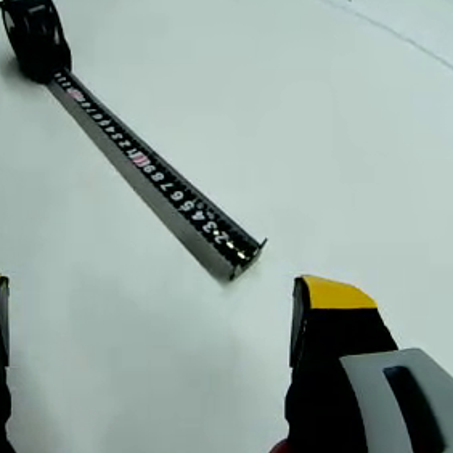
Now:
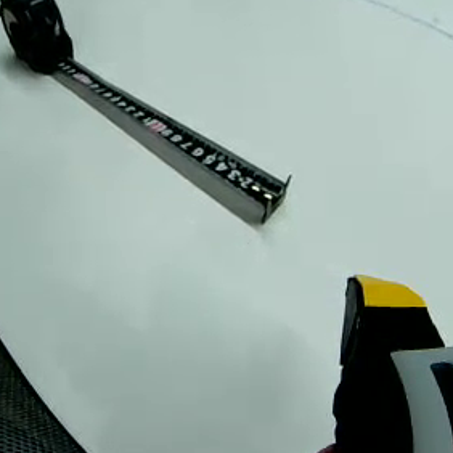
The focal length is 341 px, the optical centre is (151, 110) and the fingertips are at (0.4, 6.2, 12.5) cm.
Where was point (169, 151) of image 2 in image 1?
[148, 190]
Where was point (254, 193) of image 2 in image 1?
[227, 250]
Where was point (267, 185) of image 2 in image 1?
[241, 243]
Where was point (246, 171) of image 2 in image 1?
[223, 224]
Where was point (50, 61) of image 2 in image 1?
[46, 71]
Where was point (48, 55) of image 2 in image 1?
[45, 65]
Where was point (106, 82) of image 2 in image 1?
[98, 102]
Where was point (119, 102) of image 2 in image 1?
[108, 126]
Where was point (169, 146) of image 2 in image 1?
[148, 185]
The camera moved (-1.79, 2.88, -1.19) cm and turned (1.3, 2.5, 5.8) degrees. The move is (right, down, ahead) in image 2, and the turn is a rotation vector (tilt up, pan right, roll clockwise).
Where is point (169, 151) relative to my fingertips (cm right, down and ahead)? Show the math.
Same point in image 1: (148, 190)
Lens distortion: small
With the camera's turn undone = (148, 190) rotated by (-1.3, -2.5, -5.8) degrees = (142, 199)
Shift in y = 199 − 151 = 48 px
Pixels from centre = 199 − 110 = 89 px
Depth = (focal length × move down − pixels from centre × move ahead) / shift = (341 × 2.88 − 89 × (-1.19)) / 48 = (982.08 − (-105.91)) / 48 = 1087.99 / 48 = 22.7 cm
Right of the camera = (x − centre x) × depth / focal length = (169 − 151) × 22.7 / 341 = 1.2 cm
Down from the camera = (y − centre y) × depth / focal length = (151 − 110) × 22.7 / 341 = 2.7 cm
Offset = (right, down, depth) − fingertips = (1.2, 2.7, 22.7) − (0.4, 6.2, 12.5) = (0.8, -3.5, 10.2) cm
Between the fingers? no
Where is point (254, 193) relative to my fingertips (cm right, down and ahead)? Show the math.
Same point in image 1: (227, 250)
Lens distortion: too large to triangulate
Depth by eye ≈ 18.5 cm
Right of the camera ≈ 5.9 cm
Down from the camera ≈ 4.8 cm
Offset = (right, down, depth) − fingertips = (5.9, 4.8, 18.5) − (0.4, 6.2, 12.5) = (5.5, -1.4, 6.0) cm
Between the fingers? no
